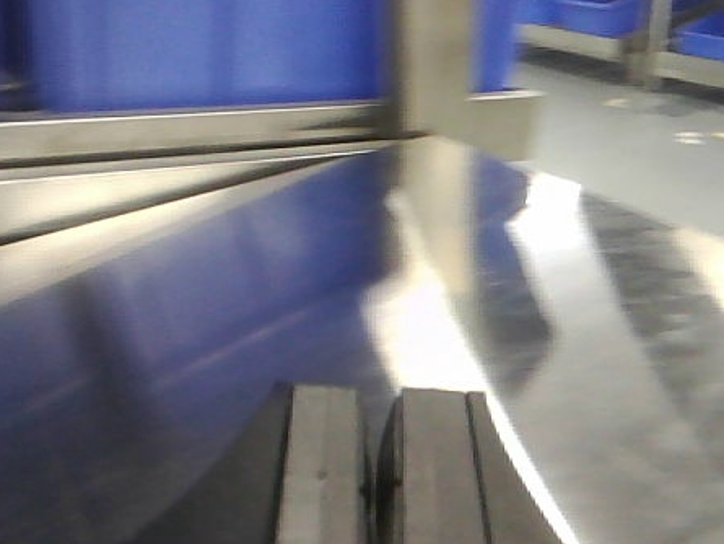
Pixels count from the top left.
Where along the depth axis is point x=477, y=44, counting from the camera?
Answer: Somewhere near 28.5 inches.
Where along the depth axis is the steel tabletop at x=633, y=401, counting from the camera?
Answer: Somewhere near 13.4 inches.
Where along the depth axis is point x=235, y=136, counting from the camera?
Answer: Somewhere near 24.6 inches.
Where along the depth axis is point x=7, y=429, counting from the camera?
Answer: Somewhere near 13.0 inches.
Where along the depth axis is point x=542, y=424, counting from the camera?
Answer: Somewhere near 12.9 inches.
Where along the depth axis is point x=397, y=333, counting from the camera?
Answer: Somewhere near 15.8 inches.
